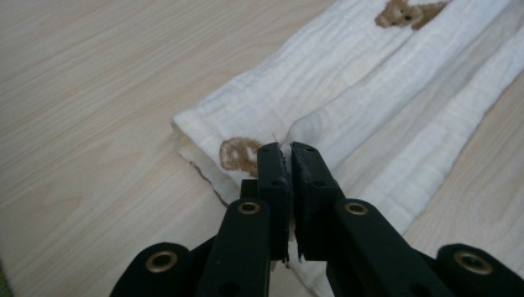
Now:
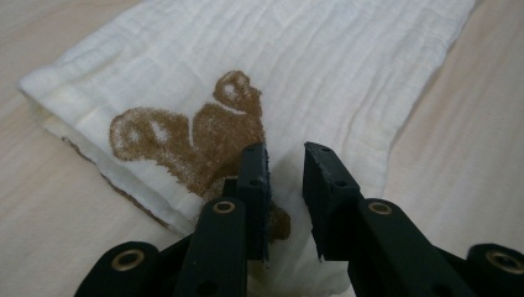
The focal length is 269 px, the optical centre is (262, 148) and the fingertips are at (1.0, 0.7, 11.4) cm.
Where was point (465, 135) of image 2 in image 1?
out of view
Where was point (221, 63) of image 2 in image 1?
[300, 113]
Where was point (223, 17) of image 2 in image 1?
[304, 79]
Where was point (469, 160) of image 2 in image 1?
out of view
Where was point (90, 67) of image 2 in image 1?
[211, 109]
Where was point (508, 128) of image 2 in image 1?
out of view
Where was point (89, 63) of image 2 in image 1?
[211, 106]
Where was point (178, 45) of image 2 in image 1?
[270, 97]
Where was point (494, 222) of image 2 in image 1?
out of view
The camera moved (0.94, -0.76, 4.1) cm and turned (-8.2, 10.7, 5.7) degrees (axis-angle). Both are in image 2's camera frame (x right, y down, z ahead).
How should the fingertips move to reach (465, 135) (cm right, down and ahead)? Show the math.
Match in image 1: out of view, so can't triangulate
Estimated depth ≈ 13.3 cm
Right of the camera ≈ 10.2 cm
Down from the camera ≈ -0.7 cm
From the fingertips = (right, down, depth) − fingertips = (10.2, -0.7, 13.3) − (1.0, 0.7, 11.4) = (9.2, -1.4, 1.9) cm
Would closing now pinch that exact spot? no
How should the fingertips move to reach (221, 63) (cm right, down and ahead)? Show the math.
Match in image 1: (300, 113)
Lens distortion: small
Corrected for the turn = (300, 113) rotated by (8.2, -10.7, -5.7) degrees = (244, 72)
Shift in x = 244 − 221 = 23 px
Pixels from centre = 244 − 262 = -18 px
Depth = (focal length × move right − pixels from centre × move ahead) / shift = (269 × 0.94 − (-18) × 4.1) / 23 = (252.86 − (-73.8)) / 23 = 326.66 / 23 = 14.2 cm
Right of the camera = (x − centre x) × depth / focal length = (221 − 262) × 14.2 / 269 = -2.2 cm
Down from the camera = (y − centre y) × depth / focal length = (63 − 148) × 14.2 / 269 = -4.5 cm
From the fingertips = (right, down, depth) − fingertips = (-2.2, -4.5, 14.2) − (1.0, 0.7, 11.4) = (-3.2, -5.2, 2.8) cm
Would closing now pinch that exact spot? no
